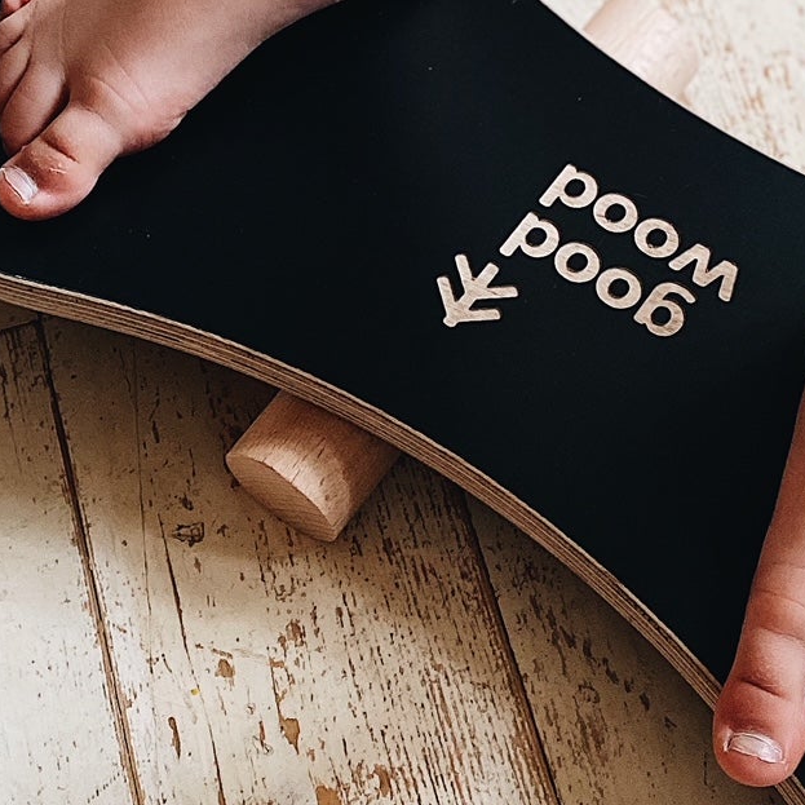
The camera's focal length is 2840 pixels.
How far do you reckon the black balance board seen at (x=679, y=394) is from the wooden roller seen at (x=343, y=451)? Answer in cm. Use a full sentence. Answer: A string stretched from the black balance board seen at (x=679, y=394) to the wooden roller seen at (x=343, y=451) would measure 13.0 cm.
Give me the range from the camera to the black balance board. Answer in cm. Use a full sentence. Answer: From the look of it, the black balance board is 106.4 cm from the camera.
How far are the spot at (x=655, y=305) and the spot at (x=576, y=664) from each other? Answer in cm. Use a full sentence. Answer: The 3D distance between the spot at (x=655, y=305) and the spot at (x=576, y=664) comes to 13.9 cm.
distance camera the wooden roller
Answer in cm. Use a full sentence. Answer: The depth at the wooden roller is 107.5 cm.
What is the Euclidean distance between the spot at (x=18, y=331) and the spot at (x=658, y=186)? Answer in cm. Use a full sentence. Answer: From the spot at (x=18, y=331) to the spot at (x=658, y=186) it is 26.5 cm.
